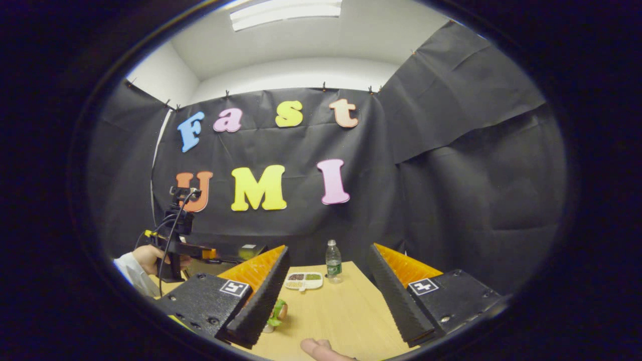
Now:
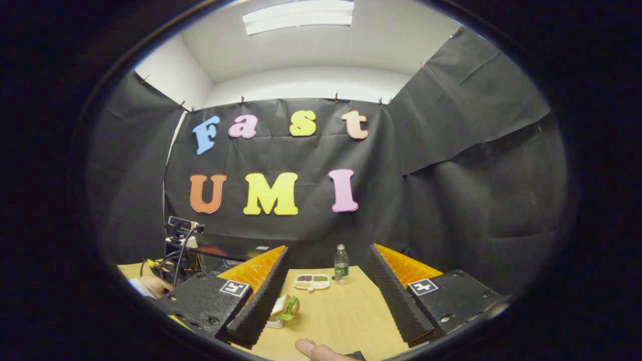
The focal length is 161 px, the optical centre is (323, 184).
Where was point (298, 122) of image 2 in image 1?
[284, 113]
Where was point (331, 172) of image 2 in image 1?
[320, 163]
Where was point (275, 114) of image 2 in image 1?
[260, 105]
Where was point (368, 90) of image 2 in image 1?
[357, 79]
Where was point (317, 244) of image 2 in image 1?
[308, 240]
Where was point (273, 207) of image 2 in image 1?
[260, 202]
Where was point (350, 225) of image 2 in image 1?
[342, 218]
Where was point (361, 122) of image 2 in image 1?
[350, 110]
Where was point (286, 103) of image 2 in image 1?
[271, 94]
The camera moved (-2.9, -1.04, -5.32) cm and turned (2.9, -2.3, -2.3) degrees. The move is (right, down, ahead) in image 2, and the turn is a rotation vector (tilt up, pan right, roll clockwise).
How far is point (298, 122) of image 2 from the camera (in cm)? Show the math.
Same point in image 1: (284, 113)
Lens distortion: too large to triangulate
Depth: about 113.7 cm
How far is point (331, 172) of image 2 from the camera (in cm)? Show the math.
Same point in image 1: (320, 163)
Lens distortion: small
With the camera's turn undone = (320, 163) rotated by (-2.9, 2.3, 2.3) degrees = (327, 171)
Parallax in x = 327 - 331 = -4 px, too small to triangulate
Depth: about 107.1 cm
